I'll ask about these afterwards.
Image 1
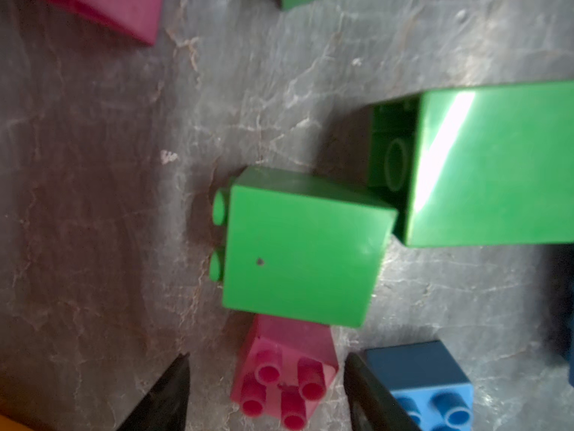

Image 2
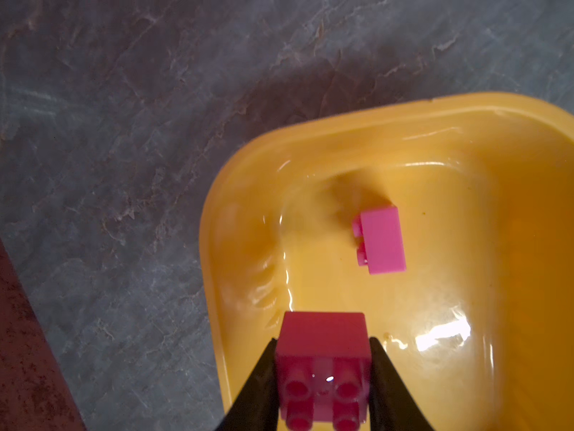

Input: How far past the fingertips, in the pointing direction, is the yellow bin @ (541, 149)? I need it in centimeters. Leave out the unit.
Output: 3.0
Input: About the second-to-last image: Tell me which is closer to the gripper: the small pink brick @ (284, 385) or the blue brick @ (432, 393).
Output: small pink brick
